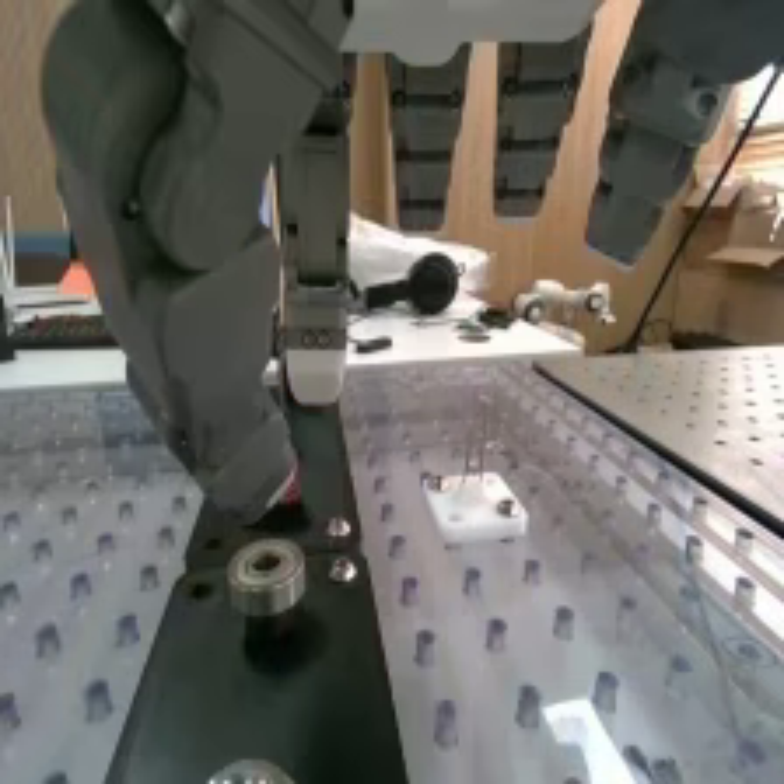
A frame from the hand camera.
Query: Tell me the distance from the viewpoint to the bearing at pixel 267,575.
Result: 14.2 centimetres.
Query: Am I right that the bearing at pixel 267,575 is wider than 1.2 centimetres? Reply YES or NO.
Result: YES.
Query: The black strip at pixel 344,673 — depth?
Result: 13.3 centimetres.
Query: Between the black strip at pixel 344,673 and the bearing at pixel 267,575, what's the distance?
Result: 3.1 centimetres.
